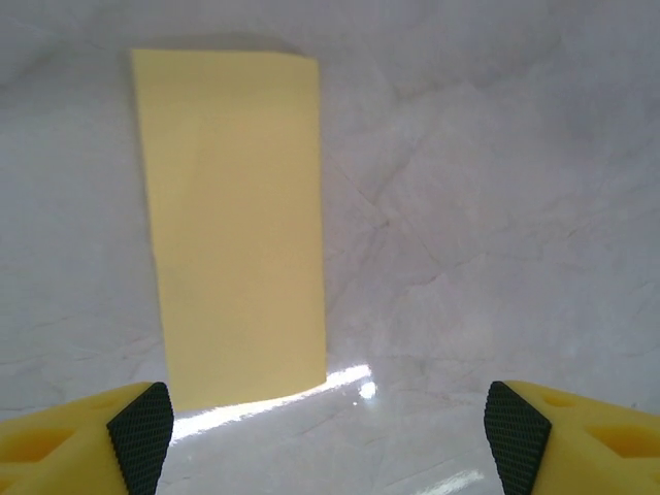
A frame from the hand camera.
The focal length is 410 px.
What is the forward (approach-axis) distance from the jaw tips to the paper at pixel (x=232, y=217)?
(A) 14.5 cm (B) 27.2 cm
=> (A)
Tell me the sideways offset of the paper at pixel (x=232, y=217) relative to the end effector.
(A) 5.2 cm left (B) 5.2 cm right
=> (A)
